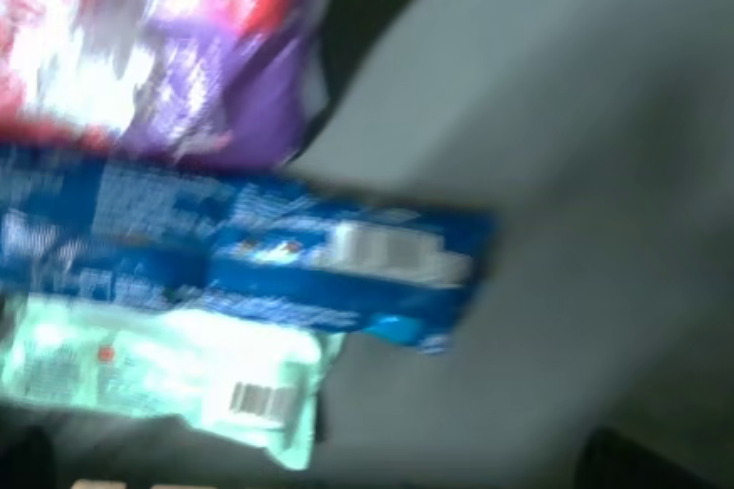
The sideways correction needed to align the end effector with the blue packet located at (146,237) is 54 millimeters to the left.
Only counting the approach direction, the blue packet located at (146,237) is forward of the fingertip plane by 94 millimeters.
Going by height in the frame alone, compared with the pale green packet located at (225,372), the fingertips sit lower.
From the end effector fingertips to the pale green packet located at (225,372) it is 111 millimeters.
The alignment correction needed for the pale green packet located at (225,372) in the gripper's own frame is 31 millimeters to the left and 52 millimeters down.
